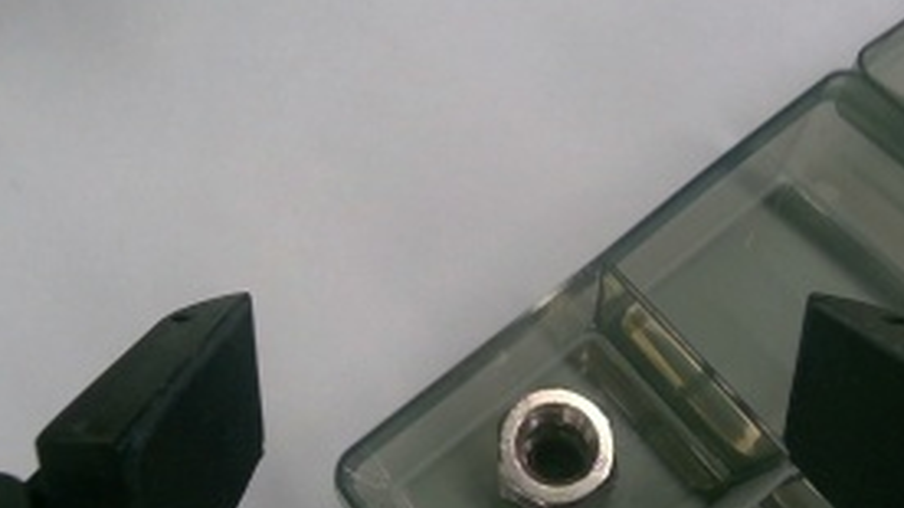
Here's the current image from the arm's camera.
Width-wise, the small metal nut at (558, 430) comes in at 2.3cm.
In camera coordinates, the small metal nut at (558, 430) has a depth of 15.8cm.
